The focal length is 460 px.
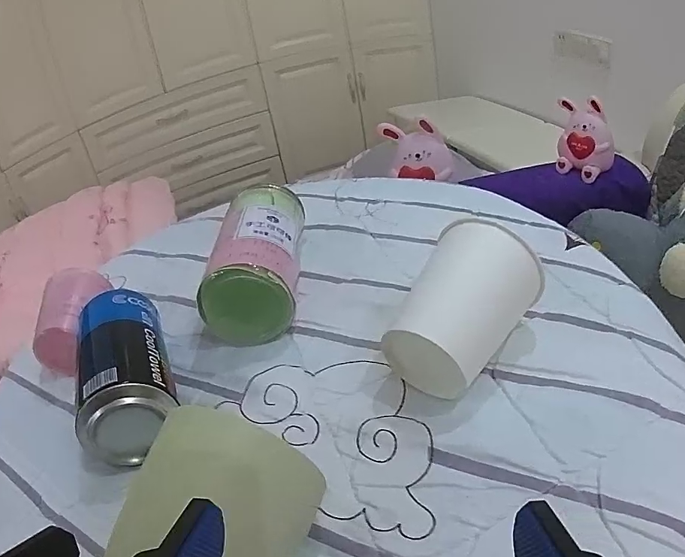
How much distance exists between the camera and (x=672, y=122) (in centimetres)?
73.6

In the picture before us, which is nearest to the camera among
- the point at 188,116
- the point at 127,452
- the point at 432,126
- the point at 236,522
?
the point at 236,522

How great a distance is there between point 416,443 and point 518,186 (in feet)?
2.152

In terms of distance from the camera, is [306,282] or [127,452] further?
[306,282]

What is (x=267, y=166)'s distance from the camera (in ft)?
6.655

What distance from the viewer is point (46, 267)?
0.957 m

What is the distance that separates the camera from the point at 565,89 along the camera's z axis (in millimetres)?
1280

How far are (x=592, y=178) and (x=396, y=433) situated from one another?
729mm

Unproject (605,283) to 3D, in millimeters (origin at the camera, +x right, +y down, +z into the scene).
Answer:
(192, -5, 304)

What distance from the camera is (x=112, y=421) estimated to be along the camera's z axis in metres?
0.218

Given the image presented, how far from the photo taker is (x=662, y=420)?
20.0cm

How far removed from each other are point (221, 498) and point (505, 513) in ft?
0.409

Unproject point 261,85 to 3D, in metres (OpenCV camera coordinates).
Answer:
(-0.345, -0.838, 1.845)

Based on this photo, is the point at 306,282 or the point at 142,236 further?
the point at 142,236

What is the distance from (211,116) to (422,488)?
6.307ft

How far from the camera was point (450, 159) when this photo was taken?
0.710m

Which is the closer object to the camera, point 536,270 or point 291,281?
point 536,270

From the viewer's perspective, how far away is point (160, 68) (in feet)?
5.477

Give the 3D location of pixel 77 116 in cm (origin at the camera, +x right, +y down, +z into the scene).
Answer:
(-108.2, -73.4, 163.0)

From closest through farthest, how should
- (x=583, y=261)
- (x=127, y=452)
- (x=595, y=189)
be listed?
(x=127, y=452) → (x=583, y=261) → (x=595, y=189)

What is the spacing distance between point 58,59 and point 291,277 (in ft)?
6.150

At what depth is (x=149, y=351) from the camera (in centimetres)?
25.5

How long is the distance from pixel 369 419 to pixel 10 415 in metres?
0.298
